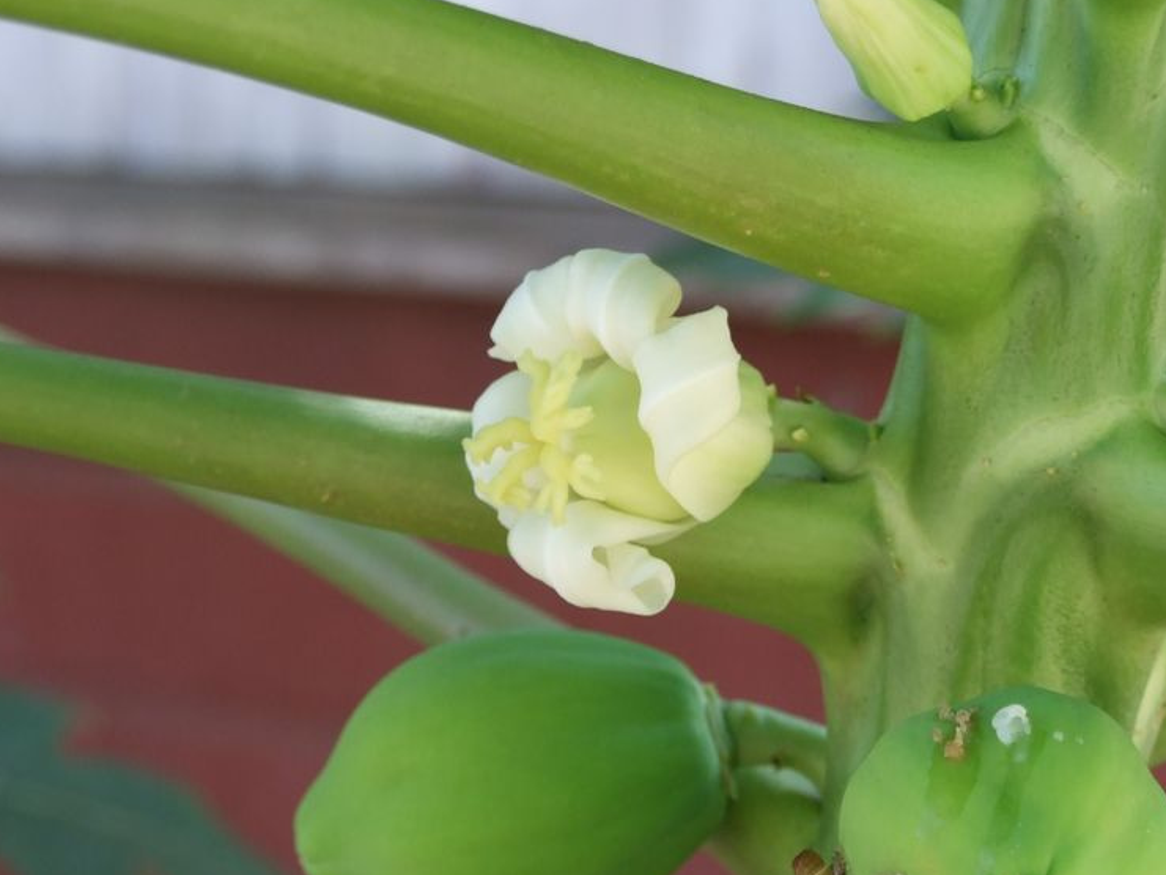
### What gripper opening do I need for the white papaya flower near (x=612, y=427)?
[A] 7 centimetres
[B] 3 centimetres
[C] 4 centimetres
C

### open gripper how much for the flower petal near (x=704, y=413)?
2 centimetres

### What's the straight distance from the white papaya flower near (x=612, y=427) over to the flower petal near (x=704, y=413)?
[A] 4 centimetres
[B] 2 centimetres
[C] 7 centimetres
B

